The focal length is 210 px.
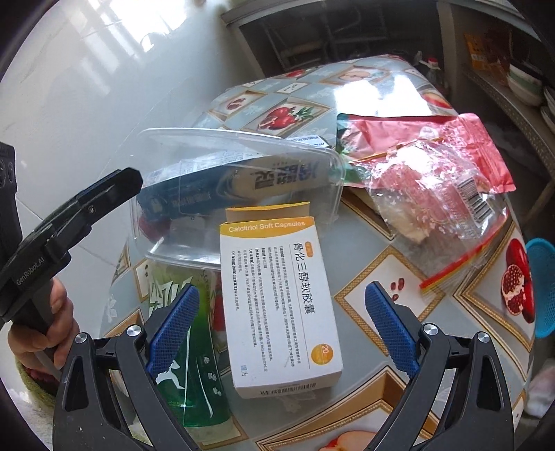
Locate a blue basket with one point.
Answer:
(541, 288)

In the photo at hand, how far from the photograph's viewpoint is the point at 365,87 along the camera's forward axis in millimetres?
299

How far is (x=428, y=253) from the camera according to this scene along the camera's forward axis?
14.1 cm

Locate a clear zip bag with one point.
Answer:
[437,208]

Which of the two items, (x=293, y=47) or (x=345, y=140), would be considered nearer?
(x=345, y=140)

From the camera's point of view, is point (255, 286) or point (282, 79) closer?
point (255, 286)

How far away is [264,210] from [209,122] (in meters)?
0.392

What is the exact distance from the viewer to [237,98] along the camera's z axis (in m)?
0.471

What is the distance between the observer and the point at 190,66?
1.571 ft

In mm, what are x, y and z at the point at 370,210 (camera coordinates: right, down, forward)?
(80, -16, 185)

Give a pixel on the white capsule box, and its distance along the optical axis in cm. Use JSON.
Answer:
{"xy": [278, 305], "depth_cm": 12.2}

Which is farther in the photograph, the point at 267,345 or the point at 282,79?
the point at 282,79

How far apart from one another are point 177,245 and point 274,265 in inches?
3.98

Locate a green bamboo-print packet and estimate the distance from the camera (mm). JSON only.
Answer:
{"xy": [194, 364], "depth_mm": 123}

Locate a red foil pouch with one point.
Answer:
(461,139)

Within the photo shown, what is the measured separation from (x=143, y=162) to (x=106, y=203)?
0.379 meters

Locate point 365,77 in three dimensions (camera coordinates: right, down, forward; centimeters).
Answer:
(16.1, -29.8, 32.2)

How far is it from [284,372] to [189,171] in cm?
17.2

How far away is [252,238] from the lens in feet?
0.461

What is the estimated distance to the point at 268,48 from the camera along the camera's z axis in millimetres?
976

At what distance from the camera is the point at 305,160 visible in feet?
0.615

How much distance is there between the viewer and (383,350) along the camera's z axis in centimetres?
12.4
